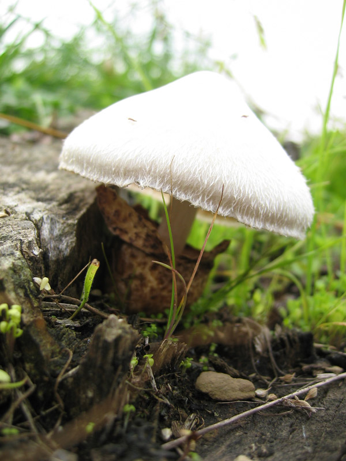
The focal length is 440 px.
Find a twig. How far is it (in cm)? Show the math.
Pixel: (76, 303)
Edges: (45, 294), (108, 315)
Size in pixels = √((108 - 45)² + (315 - 294)²) = 66 px
Physical size ≈ 2.4 cm
Depth = focal length × physical size / size in pixels = 440 × 2.4 / 66 = 16.0 cm
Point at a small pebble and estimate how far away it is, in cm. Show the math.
Pixel: (224, 386)
Edges: (196, 381), (254, 393)
Size in pixels = √((254 - 196)² + (393 - 381)²) = 59 px
Physical size ≈ 2.2 cm
Depth = focal length × physical size / size in pixels = 440 × 2.2 / 59 = 16.4 cm
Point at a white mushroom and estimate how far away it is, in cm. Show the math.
Pixel: (195, 156)
Edges: (84, 121), (309, 192)
Size in pixels = √((309 - 84)² + (192 - 121)²) = 236 px
Physical size ≈ 8.7 cm
Depth = focal length × physical size / size in pixels = 440 × 8.7 / 236 = 16.2 cm
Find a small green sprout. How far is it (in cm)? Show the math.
Pixel: (87, 285)
Edges: (71, 320), (96, 259)
Size in pixels = √((96 - 71)² + (320 - 259)²) = 66 px
Physical size ≈ 2.2 cm
Depth = focal length × physical size / size in pixels = 440 × 2.2 / 66 = 14.7 cm
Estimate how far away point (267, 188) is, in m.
0.16
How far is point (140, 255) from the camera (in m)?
0.20
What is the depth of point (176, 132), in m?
0.16
